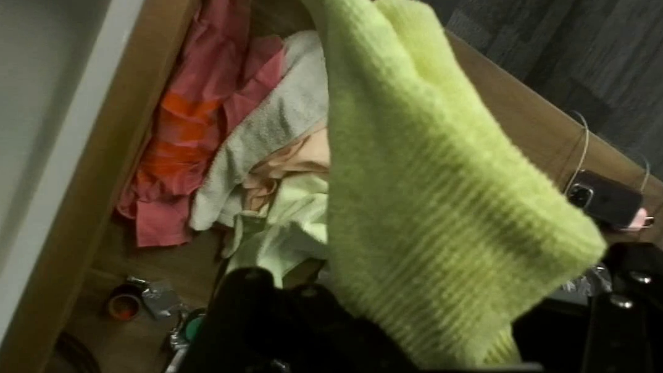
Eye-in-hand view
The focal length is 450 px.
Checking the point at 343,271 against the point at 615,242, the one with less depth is the point at 343,271.
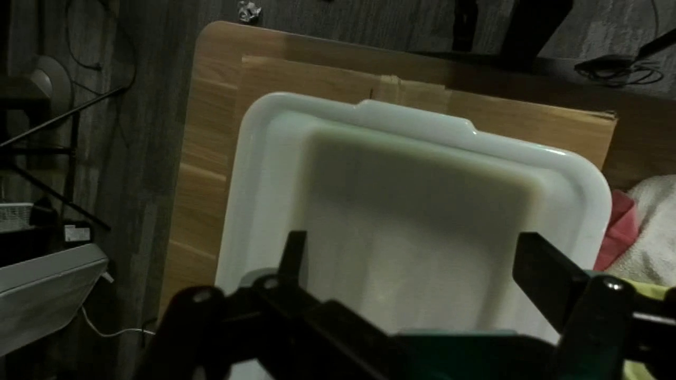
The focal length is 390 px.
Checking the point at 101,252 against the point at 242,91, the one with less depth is the point at 242,91.
